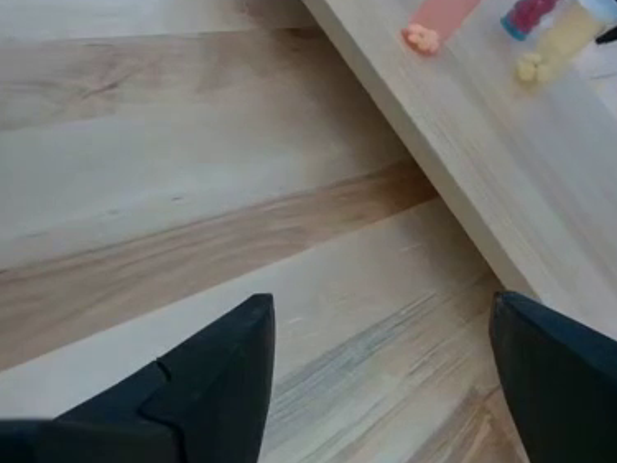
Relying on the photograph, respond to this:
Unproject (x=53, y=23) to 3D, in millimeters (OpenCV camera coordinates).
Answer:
(-116, -94, 245)

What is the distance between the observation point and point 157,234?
21.7 cm

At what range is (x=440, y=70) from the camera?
0.28 meters

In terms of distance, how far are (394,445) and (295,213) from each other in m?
0.11

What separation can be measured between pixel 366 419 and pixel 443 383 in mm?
46

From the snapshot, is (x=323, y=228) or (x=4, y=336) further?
(x=323, y=228)

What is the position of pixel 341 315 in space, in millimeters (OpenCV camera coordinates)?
(15, 37, 235)

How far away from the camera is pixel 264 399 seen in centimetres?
9.5

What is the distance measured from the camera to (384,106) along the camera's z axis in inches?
10.19

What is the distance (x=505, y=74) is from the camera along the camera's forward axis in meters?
0.32

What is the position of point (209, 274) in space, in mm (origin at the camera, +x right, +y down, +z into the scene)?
(-40, 17, 218)

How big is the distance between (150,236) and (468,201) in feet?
0.46

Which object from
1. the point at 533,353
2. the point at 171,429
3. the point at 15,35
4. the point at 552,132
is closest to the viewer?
the point at 171,429

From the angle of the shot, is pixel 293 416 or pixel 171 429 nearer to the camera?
pixel 171 429

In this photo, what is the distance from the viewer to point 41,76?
9.00 inches

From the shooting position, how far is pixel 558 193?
27.7 cm

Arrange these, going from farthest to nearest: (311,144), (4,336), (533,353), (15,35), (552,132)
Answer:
(552,132) > (311,144) > (15,35) > (4,336) > (533,353)

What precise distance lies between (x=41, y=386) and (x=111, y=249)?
0.05 meters

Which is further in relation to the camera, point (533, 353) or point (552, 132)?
point (552, 132)

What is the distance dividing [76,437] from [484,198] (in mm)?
230

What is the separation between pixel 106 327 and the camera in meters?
0.19

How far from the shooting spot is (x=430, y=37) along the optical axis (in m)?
0.28

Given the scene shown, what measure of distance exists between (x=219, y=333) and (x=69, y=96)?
185 millimetres
